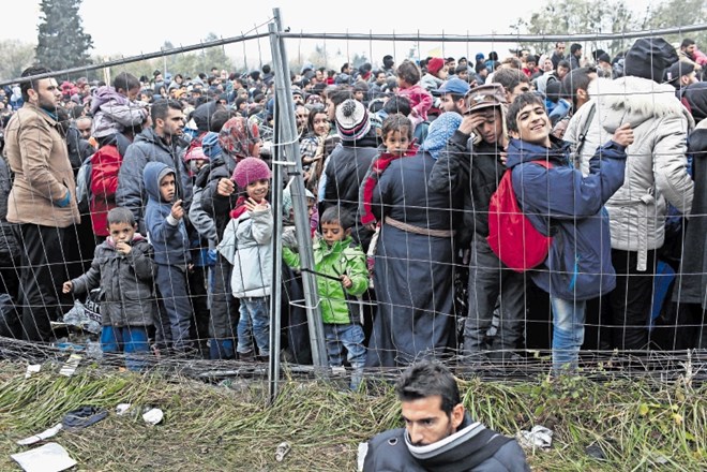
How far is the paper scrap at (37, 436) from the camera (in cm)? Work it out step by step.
Opposite edges: (18, 444), (62, 425)
Physical span ~ 29.2 cm
Span in pixels = sqrt((62 - 18)**2 + (444 - 425)**2) = 48 px
Focal length ~ 800 px
Depth = focal length * physical span / span in pixels = 800 * 29.2 / 48 = 486.7 cm
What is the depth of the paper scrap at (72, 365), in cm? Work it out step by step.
Opposite edges: (79, 354), (64, 375)
Physical span ~ 17.8 cm
Span in pixels = sqrt((79 - 64)**2 + (375 - 354)**2) = 26 px
Depth = focal length * physical span / span in pixels = 800 * 17.8 / 26 = 547.7 cm
